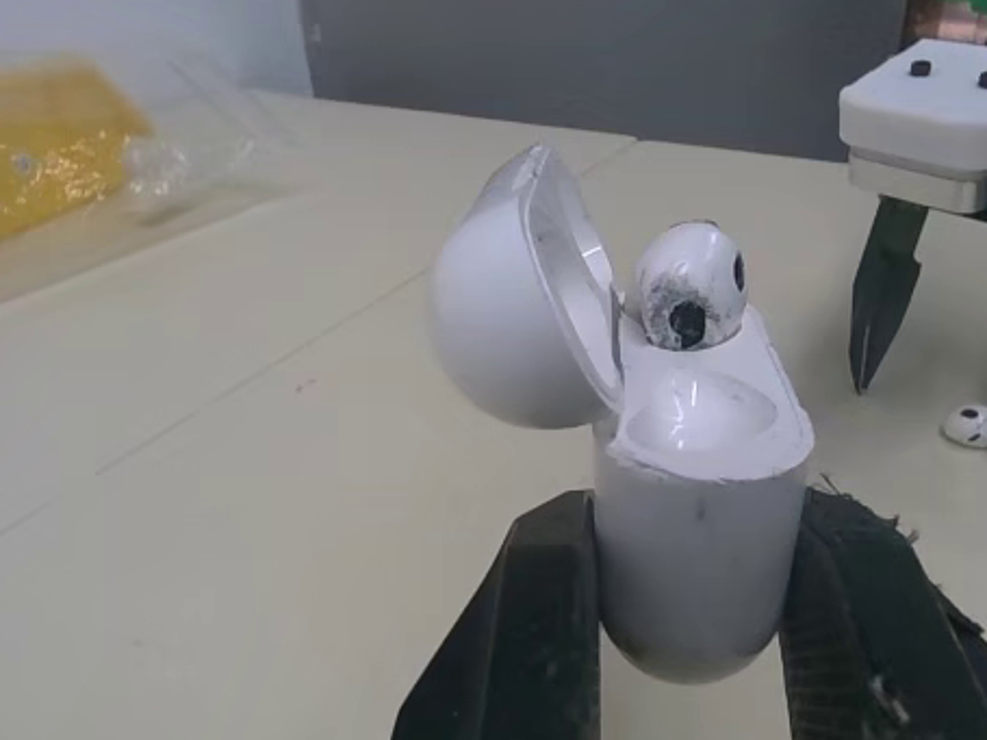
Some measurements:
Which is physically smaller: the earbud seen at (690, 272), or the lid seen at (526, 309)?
the earbud

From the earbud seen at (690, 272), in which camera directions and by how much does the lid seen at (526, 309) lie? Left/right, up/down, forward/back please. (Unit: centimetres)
left by 1.5 cm, down by 0.5 cm, back by 1.2 cm

